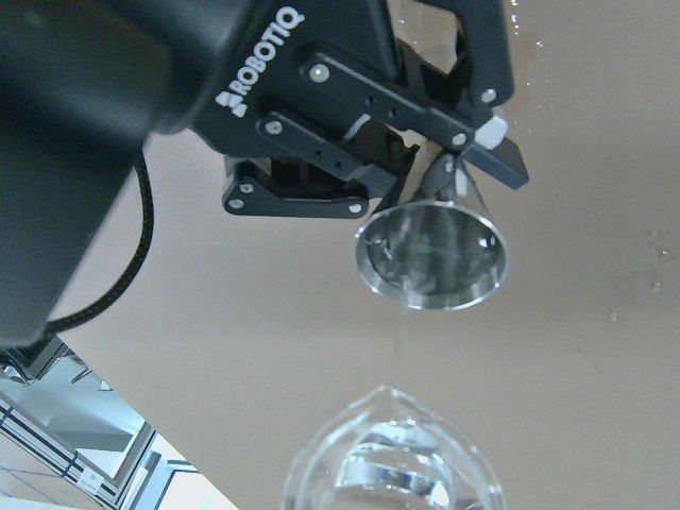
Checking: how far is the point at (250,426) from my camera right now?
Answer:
Around 29.6 in.
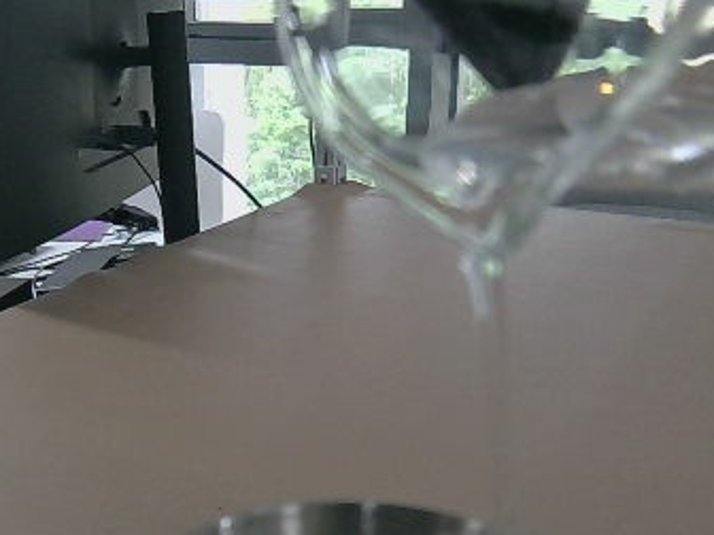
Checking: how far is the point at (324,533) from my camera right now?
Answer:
Around 7.5 in.
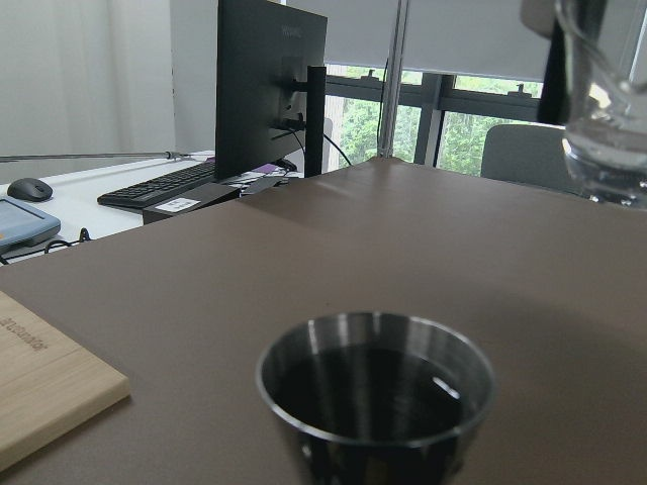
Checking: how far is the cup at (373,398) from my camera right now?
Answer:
Around 4.5 in.
